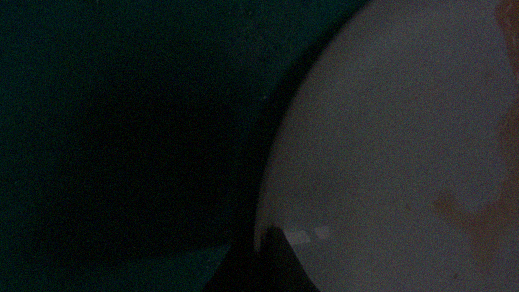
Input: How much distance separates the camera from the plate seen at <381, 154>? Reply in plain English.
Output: The plate seen at <381, 154> sits about 10.1 centimeters away.
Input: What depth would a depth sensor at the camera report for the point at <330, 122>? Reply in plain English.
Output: Roughly 9.4 centimeters from the viewpoint.
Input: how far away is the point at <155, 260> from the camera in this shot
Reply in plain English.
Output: It's roughly 9.8 centimeters from the lens.
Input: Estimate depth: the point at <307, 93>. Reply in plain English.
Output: Roughly 9.1 centimeters.
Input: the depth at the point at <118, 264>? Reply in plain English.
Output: I'd estimate 9.6 centimeters.
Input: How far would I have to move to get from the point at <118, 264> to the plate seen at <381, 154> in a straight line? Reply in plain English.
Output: Close to 10.7 centimeters.
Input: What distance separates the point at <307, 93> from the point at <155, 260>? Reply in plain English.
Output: 8.3 centimeters or so.
